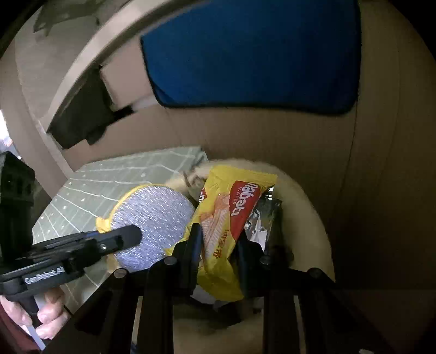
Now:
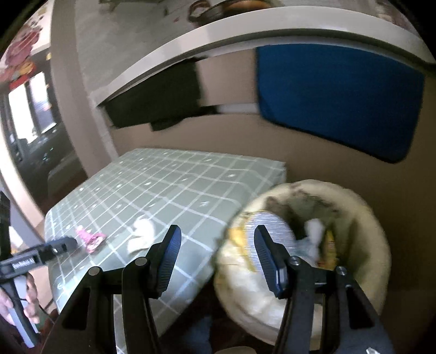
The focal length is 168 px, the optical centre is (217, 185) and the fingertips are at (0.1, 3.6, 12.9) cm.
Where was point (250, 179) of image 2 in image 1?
[158, 175]
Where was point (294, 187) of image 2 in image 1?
[189, 175]
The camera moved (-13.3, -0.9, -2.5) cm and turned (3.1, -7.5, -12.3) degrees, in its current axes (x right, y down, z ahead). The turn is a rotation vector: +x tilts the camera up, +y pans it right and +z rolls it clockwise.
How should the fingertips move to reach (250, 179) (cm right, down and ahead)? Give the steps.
In image 1: (158, 175)
Lens distortion: small
Corrected for the turn = (158, 175) rotated by (-3.1, 7.5, 12.3) degrees = (184, 175)
Shift in x = 184 - 250 = -66 px
Pixels from centre = 184 - 217 = -33 px
Depth = (focal length * move right - pixels from centre * move ahead) / shift = (168 * (-13.3) - (-33) * (-2.5)) / (-66) = (-2234.4 - 82.5) / (-66) = -2316.9 / (-66) = 35.1 cm
Right of the camera = (x - centre x) * depth / focal length = (250 - 217) * 35.1 / 168 = 6.9 cm
Down from the camera = (y - centre y) * depth / focal length = (179 - 185) * 35.1 / 168 = -1.3 cm
From the fingertips = (right, down, depth) - fingertips = (6.9, -1.3, 35.1) - (0.1, 3.6, 12.9) = (6.8, -4.9, 22.2) cm
Between the fingers? no
